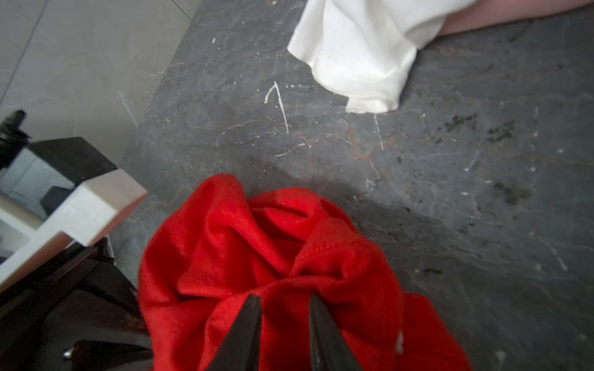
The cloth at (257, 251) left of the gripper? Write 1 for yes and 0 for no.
1
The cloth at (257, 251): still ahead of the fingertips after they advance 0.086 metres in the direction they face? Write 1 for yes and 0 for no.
0
